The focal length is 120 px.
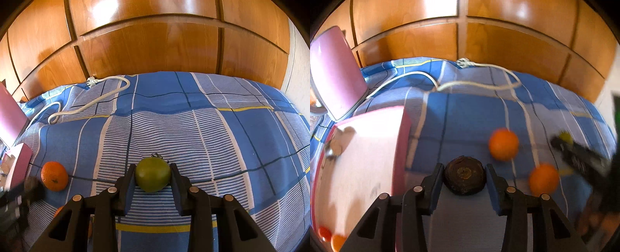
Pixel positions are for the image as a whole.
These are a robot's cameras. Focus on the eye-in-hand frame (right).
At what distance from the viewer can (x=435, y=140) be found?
0.158m

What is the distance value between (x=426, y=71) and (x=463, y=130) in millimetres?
232

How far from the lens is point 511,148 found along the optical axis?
125 millimetres

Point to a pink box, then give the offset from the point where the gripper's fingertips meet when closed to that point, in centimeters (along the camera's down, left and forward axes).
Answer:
(368, 155), offset (-0.5, 13.8, -0.1)

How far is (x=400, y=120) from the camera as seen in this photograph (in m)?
0.131

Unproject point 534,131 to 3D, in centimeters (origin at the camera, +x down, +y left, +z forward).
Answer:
(-0.7, -12.0, 17.4)

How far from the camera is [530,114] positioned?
19.4cm

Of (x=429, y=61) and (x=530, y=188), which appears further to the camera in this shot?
(x=429, y=61)

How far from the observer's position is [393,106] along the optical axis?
18.0cm

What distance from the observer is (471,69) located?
27.8 cm

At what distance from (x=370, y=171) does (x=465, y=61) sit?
0.340 metres

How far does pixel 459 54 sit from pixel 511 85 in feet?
0.686

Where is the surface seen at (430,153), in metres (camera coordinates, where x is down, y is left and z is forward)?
(0.024, 0.043, 0.145)

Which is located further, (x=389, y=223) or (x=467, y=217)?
(x=467, y=217)

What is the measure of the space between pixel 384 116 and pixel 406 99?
0.174 feet

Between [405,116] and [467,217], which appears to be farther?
[405,116]

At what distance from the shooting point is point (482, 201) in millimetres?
113

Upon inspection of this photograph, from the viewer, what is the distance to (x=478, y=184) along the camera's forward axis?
9.8cm
